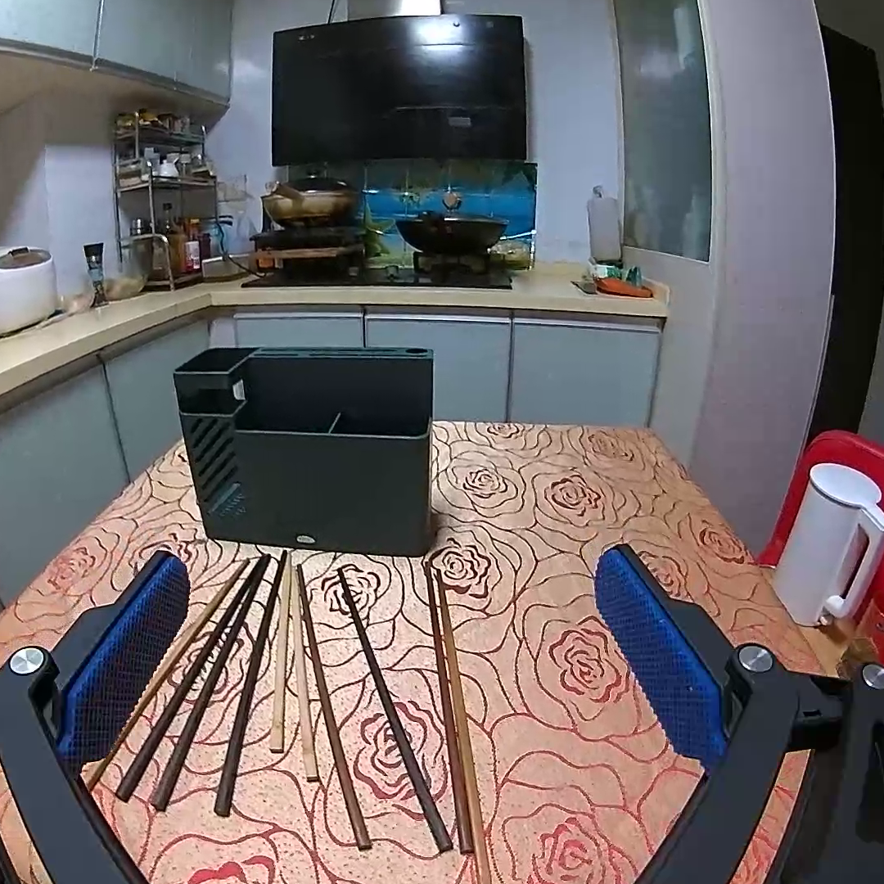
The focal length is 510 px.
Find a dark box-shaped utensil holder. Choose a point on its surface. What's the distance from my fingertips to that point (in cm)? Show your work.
Where the fingertips would meet: pixel (397, 554), depth ≈ 12.9 cm
Dark box-shaped utensil holder: pixel (308, 444), depth ≈ 38.9 cm
Forward = object depth − fingertip depth = 38.9 − 12.9 = 26.0 cm
Right of the fingertips ≈ -6.7 cm
Down from the fingertips ≈ -1.4 cm
Total distance = √(forward² + right² + down²) = √(26.0² + (-6.7)² + (-1.4)²) = 26.9 cm
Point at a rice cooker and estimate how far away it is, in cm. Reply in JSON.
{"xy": [3, 290], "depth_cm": 87.7}
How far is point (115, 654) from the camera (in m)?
0.075
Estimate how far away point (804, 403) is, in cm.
82.6
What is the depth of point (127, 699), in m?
0.075
